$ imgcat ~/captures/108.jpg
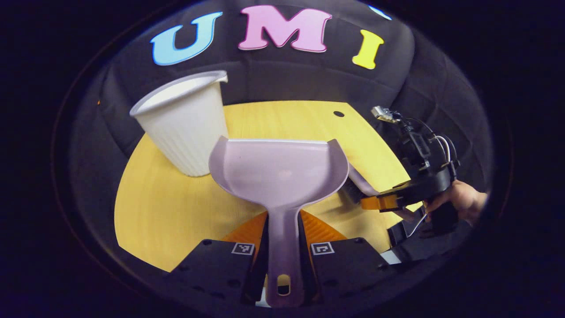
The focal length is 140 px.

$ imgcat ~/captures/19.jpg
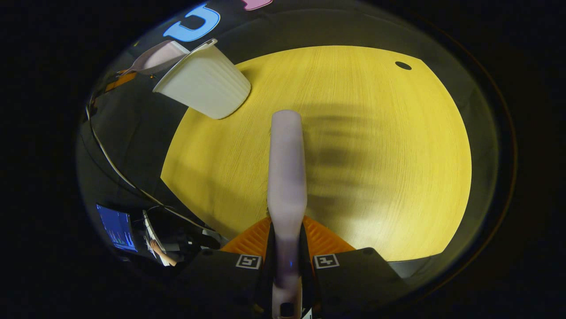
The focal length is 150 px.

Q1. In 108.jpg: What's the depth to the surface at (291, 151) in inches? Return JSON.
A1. {"estimate_in": 7.6}

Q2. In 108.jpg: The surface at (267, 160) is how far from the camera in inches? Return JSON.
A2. {"estimate_in": 7.2}

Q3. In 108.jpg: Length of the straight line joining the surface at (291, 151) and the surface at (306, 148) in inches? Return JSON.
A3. {"estimate_in": 0.9}

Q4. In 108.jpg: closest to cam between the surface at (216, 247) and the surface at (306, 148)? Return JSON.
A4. {"estimate": "surface at (216, 247)"}

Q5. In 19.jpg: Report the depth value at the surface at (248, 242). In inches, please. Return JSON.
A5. {"estimate_in": 3.5}

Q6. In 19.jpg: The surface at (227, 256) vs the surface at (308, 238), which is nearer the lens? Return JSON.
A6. {"estimate": "surface at (227, 256)"}

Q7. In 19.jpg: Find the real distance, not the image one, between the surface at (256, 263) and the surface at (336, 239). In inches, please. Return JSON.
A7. {"estimate_in": 2.5}

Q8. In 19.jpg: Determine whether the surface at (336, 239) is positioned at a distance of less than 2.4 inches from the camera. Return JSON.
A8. {"estimate": false}

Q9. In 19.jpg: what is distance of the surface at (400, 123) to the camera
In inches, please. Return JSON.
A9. {"estimate_in": 7.0}

